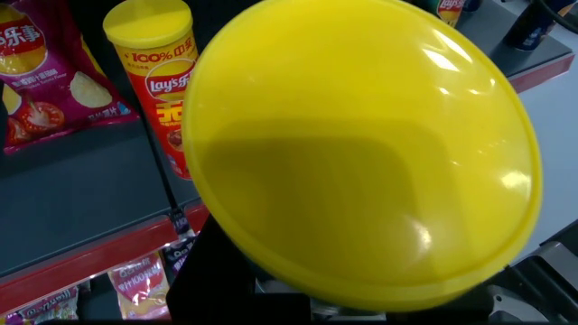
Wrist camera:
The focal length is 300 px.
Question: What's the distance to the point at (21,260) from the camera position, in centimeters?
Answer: 32.1

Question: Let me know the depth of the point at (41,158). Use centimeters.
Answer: 39.1

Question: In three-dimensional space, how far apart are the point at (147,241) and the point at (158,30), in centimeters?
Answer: 24.7

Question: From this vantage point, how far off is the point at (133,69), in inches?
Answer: 9.5

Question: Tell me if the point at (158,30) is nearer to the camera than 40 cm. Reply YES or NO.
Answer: YES.

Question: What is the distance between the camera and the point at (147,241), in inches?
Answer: 14.2

